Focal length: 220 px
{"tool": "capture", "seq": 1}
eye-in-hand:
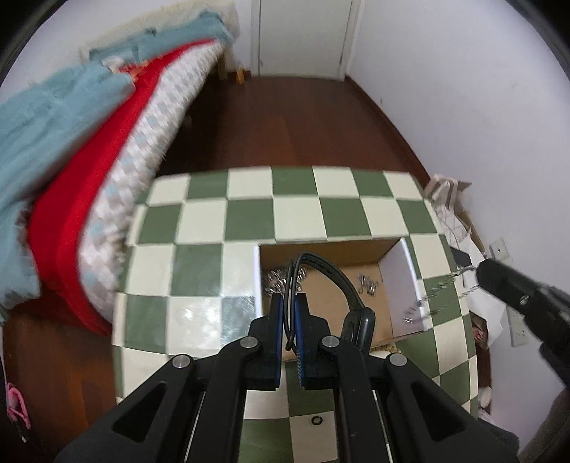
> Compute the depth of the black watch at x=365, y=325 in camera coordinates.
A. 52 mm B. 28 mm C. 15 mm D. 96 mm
D
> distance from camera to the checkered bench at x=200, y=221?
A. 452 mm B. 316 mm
B
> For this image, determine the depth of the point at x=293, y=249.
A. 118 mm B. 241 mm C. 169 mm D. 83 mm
B
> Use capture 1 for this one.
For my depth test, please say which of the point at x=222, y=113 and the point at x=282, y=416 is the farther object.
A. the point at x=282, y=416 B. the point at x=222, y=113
B
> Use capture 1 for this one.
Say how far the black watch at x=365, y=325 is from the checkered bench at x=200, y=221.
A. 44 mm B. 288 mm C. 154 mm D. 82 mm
B
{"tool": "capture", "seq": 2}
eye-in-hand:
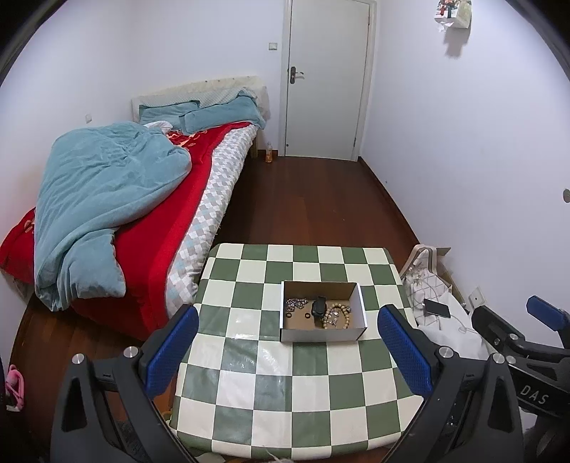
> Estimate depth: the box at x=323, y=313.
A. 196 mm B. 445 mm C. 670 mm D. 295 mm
B
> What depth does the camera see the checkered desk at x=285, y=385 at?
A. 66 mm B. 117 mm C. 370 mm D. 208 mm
C
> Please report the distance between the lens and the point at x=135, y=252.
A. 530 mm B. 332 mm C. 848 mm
A
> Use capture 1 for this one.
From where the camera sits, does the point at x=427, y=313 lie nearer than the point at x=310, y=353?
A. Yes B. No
B
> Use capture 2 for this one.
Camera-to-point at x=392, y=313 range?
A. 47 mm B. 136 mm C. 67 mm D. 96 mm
D
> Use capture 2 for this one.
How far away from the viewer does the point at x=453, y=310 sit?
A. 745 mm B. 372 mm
A
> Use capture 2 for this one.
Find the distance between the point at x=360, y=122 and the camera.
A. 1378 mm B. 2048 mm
B
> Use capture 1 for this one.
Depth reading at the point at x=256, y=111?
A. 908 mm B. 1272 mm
B
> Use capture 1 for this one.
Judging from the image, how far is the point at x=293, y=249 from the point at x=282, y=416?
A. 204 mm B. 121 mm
A
